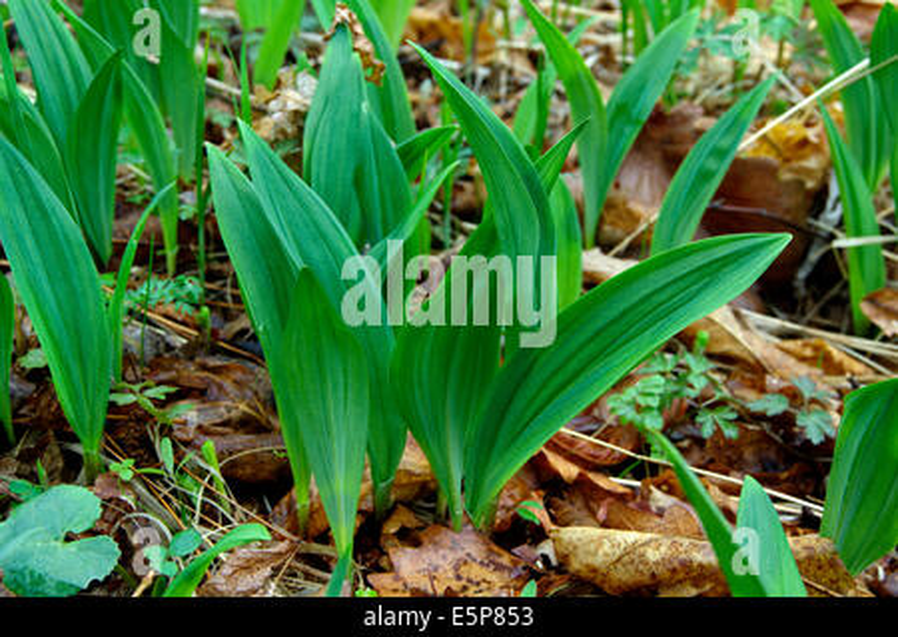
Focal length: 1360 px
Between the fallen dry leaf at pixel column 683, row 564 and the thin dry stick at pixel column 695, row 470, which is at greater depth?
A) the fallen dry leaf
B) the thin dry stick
B)
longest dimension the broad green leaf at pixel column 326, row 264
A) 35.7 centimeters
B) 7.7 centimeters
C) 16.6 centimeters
C)
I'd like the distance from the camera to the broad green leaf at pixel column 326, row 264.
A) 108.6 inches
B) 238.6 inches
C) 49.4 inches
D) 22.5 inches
D)
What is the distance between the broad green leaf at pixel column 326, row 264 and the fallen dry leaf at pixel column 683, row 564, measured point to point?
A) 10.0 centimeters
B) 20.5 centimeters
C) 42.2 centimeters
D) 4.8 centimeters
B)
